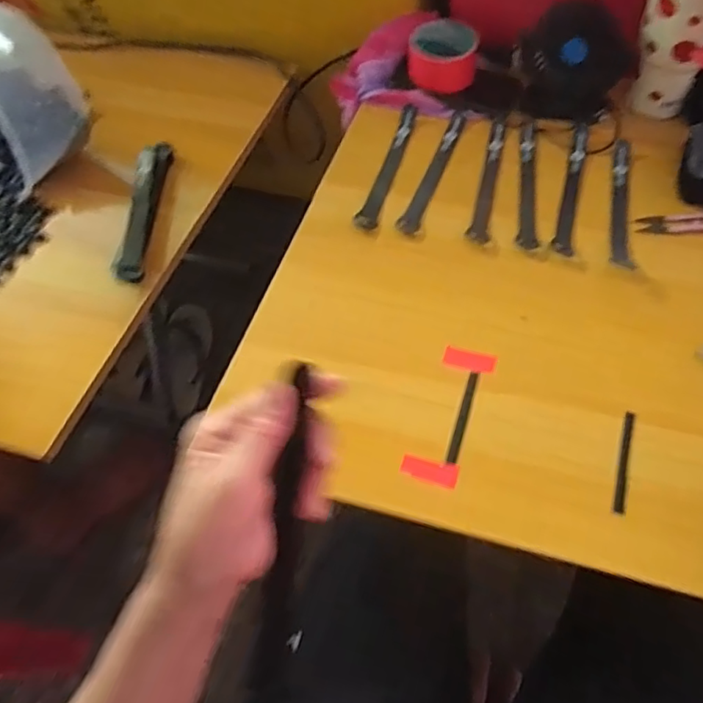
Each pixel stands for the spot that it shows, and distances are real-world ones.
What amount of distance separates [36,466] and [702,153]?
46.76 inches

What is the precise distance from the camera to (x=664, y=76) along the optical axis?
54.2 cm

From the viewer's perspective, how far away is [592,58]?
55.4 centimetres

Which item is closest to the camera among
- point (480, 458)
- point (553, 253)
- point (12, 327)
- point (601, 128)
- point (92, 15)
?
point (480, 458)

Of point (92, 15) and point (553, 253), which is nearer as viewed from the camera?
point (553, 253)

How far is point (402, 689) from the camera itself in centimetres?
59.5

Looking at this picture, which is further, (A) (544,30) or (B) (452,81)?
(B) (452,81)

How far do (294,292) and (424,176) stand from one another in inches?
8.07

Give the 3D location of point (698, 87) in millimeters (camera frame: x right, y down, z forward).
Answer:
(417, -314, 549)

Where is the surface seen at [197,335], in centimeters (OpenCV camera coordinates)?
(-31.2, -5.5, 128.3)

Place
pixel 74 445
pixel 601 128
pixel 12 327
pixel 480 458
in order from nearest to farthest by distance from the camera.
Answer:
pixel 480 458 → pixel 601 128 → pixel 12 327 → pixel 74 445

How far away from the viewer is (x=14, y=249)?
2.416 ft

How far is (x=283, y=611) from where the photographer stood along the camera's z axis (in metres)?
0.603

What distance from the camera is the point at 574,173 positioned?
23.03 inches

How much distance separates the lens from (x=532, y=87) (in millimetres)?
609

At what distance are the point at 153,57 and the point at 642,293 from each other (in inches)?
37.71

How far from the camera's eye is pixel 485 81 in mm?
663

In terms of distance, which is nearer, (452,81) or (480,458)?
(480,458)

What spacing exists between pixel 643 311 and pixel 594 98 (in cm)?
28.4

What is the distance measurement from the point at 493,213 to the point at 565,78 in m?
0.200

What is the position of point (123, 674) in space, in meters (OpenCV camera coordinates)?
(-0.112, 0.162, 0.358)

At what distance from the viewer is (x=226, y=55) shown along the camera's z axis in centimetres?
110.3

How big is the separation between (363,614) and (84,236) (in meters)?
0.617
